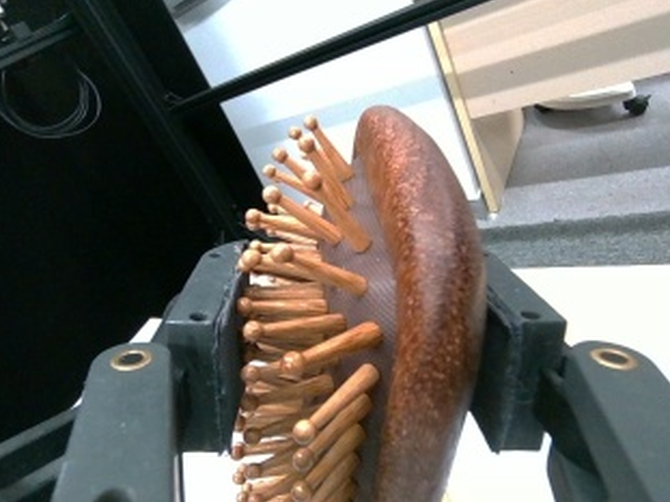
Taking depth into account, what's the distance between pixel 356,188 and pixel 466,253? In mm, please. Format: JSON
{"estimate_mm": 37}
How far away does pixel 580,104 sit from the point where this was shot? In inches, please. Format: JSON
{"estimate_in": 63.2}
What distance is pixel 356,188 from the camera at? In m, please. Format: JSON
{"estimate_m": 0.103}
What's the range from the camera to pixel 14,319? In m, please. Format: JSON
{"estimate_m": 1.148}
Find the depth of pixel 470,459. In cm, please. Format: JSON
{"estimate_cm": 25.9}
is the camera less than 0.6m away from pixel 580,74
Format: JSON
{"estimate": false}
